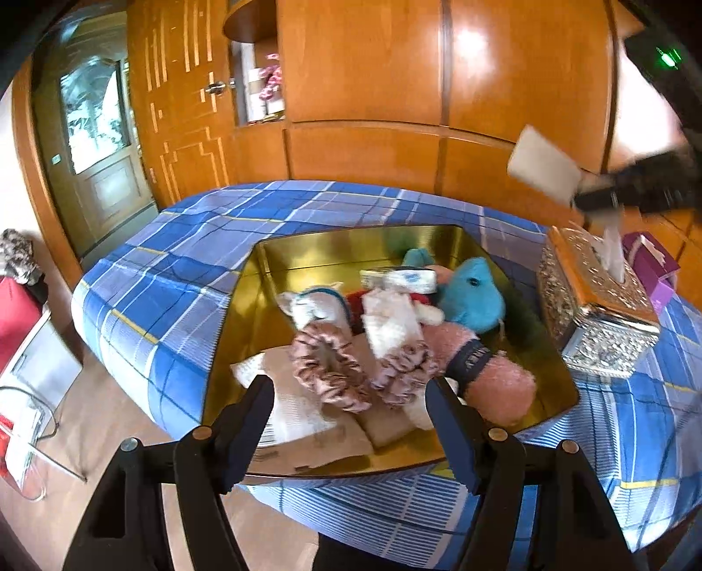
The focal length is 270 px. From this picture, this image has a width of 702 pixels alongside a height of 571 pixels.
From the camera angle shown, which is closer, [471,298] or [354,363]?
[354,363]

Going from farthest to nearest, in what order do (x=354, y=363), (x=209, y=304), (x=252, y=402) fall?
(x=209, y=304) > (x=354, y=363) > (x=252, y=402)

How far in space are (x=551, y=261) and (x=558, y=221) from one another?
357 millimetres

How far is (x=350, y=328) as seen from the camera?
0.737ft

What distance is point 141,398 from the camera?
0.257 m

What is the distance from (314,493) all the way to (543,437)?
197 millimetres

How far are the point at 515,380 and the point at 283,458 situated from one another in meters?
0.174

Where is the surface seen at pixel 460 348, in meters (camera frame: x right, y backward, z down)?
(0.090, -0.202, 0.034)

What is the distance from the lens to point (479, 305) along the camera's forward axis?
0.722 feet

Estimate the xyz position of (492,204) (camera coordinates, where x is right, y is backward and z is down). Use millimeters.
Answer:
(325, -514, -231)

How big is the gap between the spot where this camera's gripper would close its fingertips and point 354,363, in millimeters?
58

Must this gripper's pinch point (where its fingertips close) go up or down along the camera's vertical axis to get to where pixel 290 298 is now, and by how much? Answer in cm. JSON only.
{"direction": "up", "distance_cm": 4.4}

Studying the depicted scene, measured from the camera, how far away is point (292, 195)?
1.859ft

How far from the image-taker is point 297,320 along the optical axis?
0.684ft

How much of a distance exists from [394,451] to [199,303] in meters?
0.285

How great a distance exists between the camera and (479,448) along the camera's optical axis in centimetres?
6.4

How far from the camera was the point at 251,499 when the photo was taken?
22.70 inches

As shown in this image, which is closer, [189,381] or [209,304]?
[189,381]

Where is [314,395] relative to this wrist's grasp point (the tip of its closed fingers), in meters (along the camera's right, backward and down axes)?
(-0.023, -0.043, 0.025)

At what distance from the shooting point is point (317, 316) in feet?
0.684

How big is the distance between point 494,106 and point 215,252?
1.975 ft

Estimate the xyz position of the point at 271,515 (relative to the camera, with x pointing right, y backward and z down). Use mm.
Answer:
(-210, -549, 565)

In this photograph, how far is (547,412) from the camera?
177 mm

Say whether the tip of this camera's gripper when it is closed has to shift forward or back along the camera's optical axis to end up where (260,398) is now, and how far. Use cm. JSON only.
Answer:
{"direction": "back", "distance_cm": 3.6}

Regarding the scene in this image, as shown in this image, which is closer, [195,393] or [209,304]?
[195,393]

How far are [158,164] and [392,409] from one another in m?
1.893

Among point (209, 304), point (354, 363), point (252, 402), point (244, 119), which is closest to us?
point (252, 402)
